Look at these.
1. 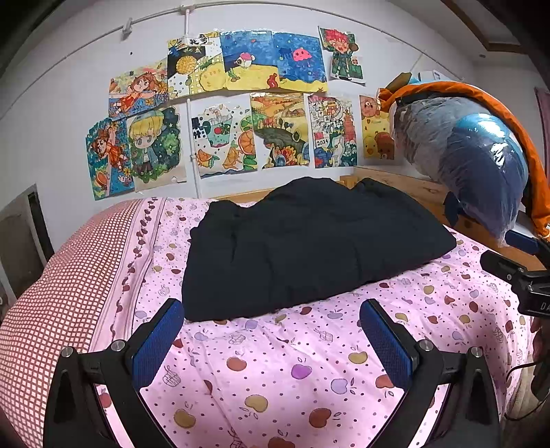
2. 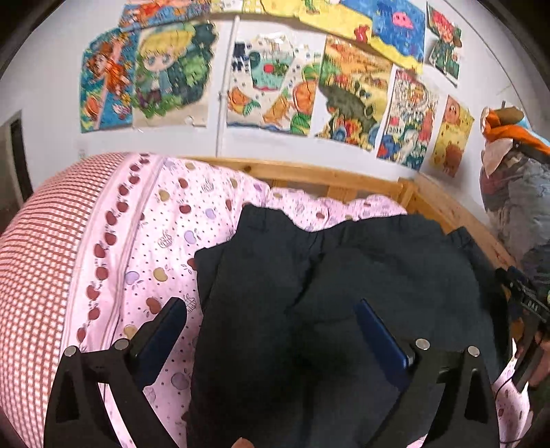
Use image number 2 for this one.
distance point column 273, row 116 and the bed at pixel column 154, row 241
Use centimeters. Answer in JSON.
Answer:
{"answer_cm": 51.2}
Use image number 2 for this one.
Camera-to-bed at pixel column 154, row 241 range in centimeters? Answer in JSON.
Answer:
{"answer_cm": 25.7}
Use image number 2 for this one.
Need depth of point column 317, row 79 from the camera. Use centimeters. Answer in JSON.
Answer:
{"answer_cm": 50.2}
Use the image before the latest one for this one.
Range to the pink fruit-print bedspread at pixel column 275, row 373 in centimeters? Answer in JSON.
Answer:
{"answer_cm": 18.0}
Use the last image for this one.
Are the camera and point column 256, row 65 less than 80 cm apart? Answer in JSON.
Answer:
{"answer": true}
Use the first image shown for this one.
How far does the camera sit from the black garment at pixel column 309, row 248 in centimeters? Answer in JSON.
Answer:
{"answer_cm": 33.9}
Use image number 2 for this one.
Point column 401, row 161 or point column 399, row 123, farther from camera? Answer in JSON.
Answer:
{"answer": "point column 401, row 161"}
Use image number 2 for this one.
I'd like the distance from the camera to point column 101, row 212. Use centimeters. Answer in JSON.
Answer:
{"answer_cm": 20.8}
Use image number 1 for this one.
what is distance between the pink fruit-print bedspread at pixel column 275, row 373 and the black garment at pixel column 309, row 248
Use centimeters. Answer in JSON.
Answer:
{"answer_cm": 20.4}
